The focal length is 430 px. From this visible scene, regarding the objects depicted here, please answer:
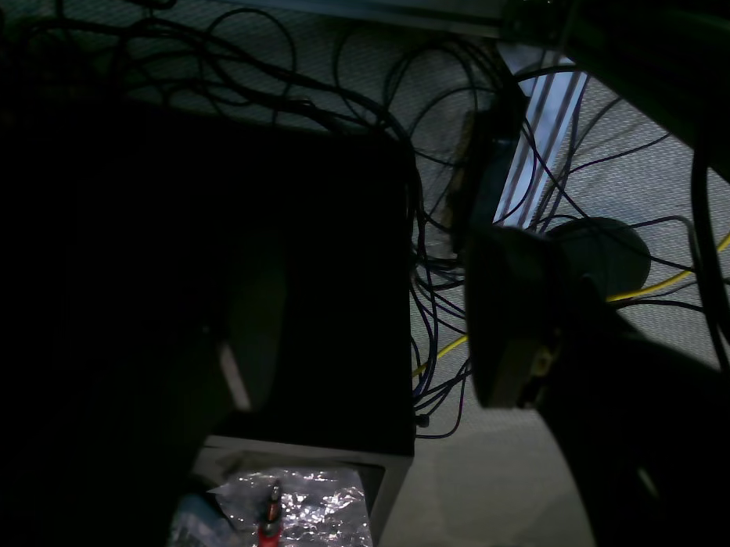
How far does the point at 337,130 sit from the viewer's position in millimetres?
606

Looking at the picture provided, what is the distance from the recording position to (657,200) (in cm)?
62.8

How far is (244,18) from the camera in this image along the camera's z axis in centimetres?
54.0

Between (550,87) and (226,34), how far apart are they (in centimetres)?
41.7

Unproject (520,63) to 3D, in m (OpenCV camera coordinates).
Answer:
(0.192, -0.258, 0.516)

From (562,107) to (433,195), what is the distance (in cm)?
20.9

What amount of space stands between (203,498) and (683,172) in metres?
0.722

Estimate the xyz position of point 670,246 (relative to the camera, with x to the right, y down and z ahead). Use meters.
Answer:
(0.500, -0.044, 0.667)

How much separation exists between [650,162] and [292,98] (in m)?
0.521

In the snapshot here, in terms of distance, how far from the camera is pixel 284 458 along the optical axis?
0.261 meters

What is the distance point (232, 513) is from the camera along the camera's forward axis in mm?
297

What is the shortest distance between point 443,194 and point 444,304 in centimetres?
17.6

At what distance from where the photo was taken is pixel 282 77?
0.576 meters

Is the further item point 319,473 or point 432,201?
point 432,201

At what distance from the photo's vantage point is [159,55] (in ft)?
1.897

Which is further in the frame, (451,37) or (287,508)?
(451,37)

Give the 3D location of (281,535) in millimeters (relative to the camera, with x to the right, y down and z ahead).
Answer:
(-61, 193, 311)

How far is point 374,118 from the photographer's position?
0.590m

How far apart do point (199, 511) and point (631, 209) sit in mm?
685

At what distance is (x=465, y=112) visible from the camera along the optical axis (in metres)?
0.568

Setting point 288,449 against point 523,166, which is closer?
point 288,449
